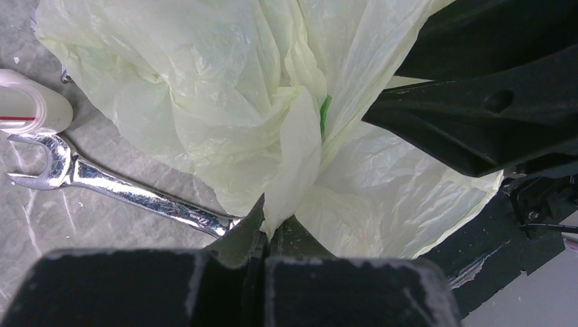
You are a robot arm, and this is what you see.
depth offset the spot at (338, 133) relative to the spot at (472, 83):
2 centimeters
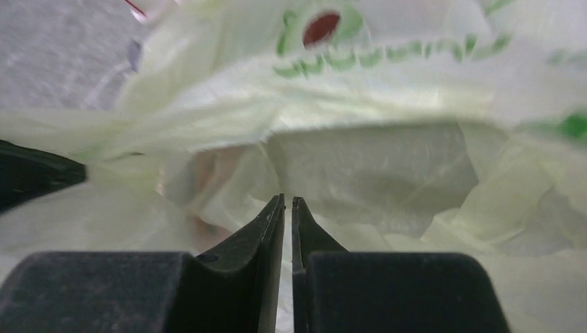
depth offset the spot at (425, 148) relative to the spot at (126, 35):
-10 centimeters
